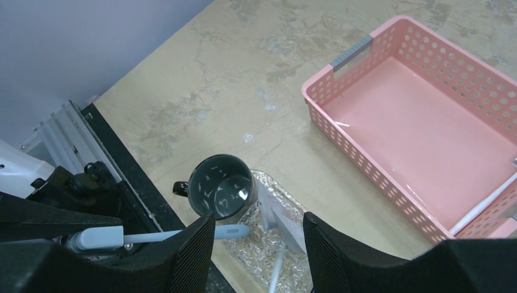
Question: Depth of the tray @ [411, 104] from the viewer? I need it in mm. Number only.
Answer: 434

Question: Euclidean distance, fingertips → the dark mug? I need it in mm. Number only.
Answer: 295

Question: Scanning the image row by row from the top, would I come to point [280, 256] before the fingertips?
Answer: no

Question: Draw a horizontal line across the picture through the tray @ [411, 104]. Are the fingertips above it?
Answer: no

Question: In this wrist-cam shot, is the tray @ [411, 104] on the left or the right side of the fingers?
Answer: right

